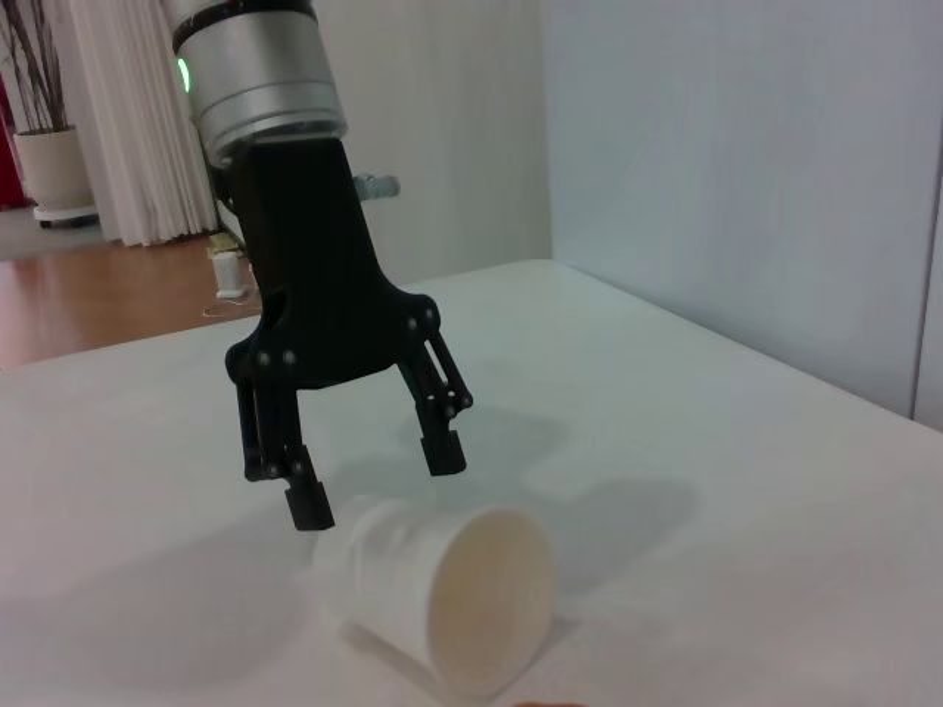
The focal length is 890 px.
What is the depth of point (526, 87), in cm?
96.5
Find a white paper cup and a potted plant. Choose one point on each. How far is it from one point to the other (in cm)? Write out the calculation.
White paper cup: pixel (453, 588), depth ≈ 33.6 cm
Potted plant: pixel (50, 153), depth ≈ 329.5 cm
Offset across the image ≈ 176.9 cm
Depth offset = 329.5 - 33.6 = 295.9 cm
Straight-line distance = √(offset across the image² + depth offset²) = √(176.9² + 295.9²) = 344.7 cm
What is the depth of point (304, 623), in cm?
38.1
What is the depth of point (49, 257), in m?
3.11
